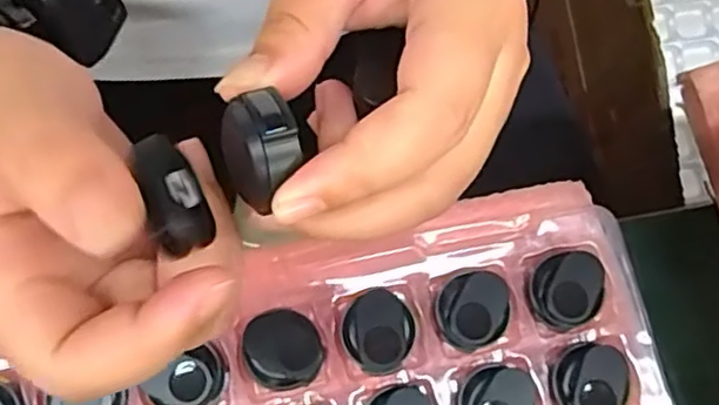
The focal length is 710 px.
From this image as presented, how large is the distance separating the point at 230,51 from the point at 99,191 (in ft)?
0.722

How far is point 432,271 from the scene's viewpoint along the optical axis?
275mm

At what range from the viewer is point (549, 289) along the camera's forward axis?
26.8cm

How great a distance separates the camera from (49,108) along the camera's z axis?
160mm

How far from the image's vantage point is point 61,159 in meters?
0.153

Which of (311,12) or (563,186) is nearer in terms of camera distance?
(311,12)

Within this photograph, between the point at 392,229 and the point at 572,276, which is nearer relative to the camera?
the point at 392,229

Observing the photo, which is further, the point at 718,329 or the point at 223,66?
the point at 223,66

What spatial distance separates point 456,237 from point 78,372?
16.9cm

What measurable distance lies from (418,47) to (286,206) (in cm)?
4.8

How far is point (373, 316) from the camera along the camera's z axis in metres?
0.265

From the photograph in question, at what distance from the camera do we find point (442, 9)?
166mm

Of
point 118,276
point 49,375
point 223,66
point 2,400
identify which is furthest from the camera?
point 223,66

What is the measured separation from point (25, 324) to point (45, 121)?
0.147ft

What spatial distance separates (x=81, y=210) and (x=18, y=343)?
3.4cm

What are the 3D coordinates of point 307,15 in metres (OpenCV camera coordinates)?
(-0.013, -0.048, 0.181)

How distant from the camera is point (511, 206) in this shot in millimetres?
295

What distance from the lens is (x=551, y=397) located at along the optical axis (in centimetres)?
26.8

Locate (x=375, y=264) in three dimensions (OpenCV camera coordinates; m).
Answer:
(0.006, 0.024, 0.278)

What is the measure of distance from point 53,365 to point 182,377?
0.106m

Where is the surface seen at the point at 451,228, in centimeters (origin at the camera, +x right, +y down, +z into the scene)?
(3.8, 1.1, 29.0)

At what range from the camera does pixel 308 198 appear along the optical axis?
0.164m

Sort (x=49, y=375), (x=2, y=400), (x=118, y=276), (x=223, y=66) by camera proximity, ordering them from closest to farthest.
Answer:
(x=49, y=375)
(x=118, y=276)
(x=2, y=400)
(x=223, y=66)
